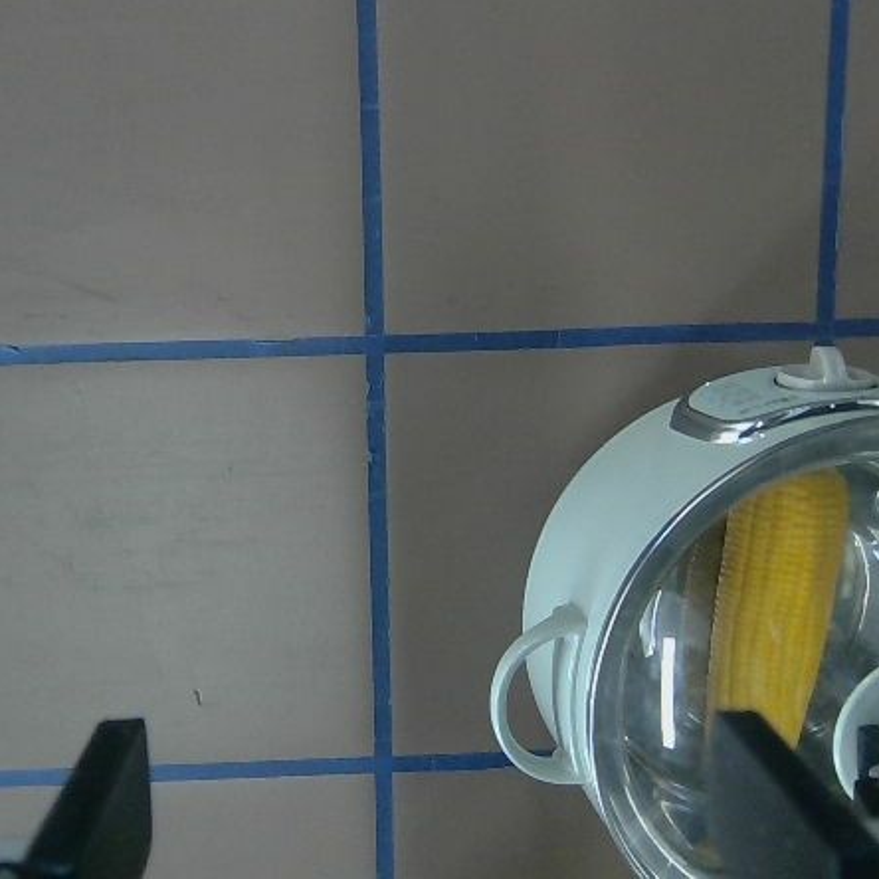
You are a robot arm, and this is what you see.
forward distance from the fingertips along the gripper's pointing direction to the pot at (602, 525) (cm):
24.5
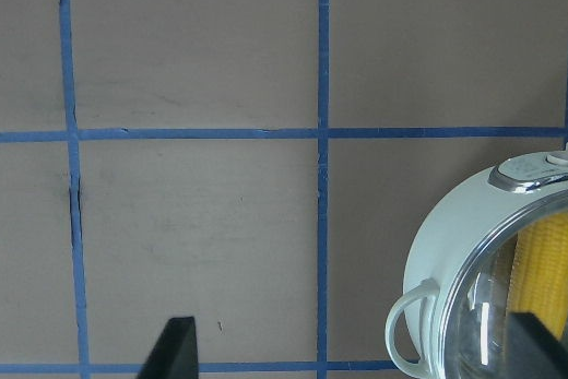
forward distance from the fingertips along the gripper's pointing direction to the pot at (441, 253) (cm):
23.6
